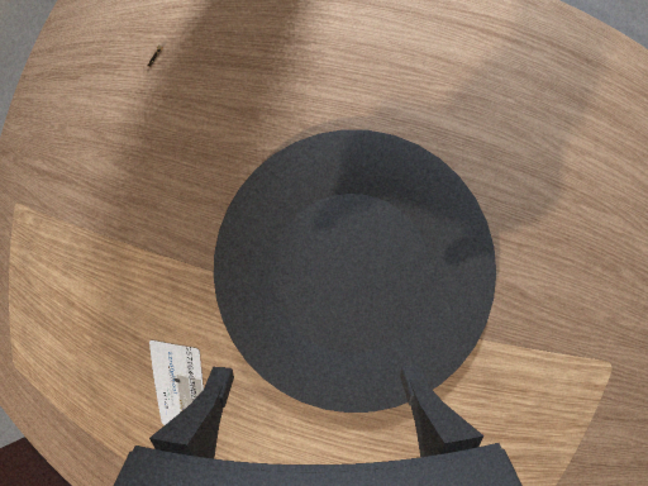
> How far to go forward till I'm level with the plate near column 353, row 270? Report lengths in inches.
about 3.1 inches
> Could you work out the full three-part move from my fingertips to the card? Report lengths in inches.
4.8 inches to the left, then 3.3 inches down, then 3.2 inches forward
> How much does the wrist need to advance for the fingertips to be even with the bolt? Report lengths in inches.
about 7.0 inches
